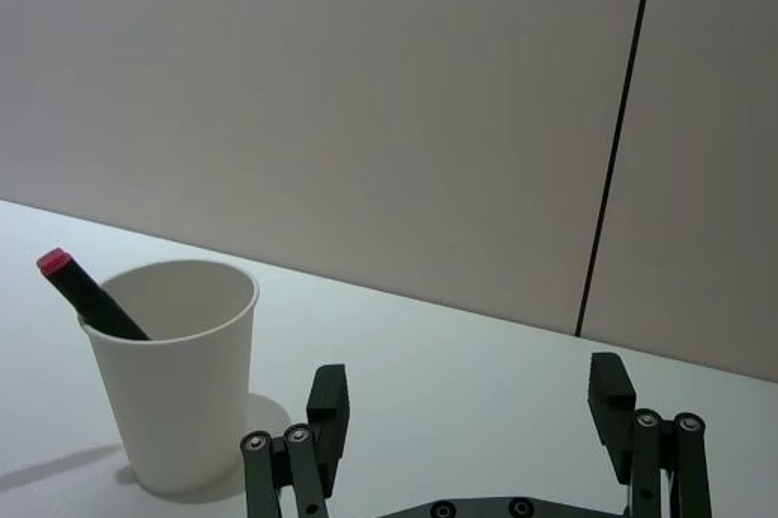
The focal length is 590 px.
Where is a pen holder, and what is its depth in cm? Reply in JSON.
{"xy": [167, 371], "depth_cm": 28.6}
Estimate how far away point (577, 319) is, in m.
0.51
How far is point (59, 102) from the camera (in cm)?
59.5
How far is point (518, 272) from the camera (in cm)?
51.1
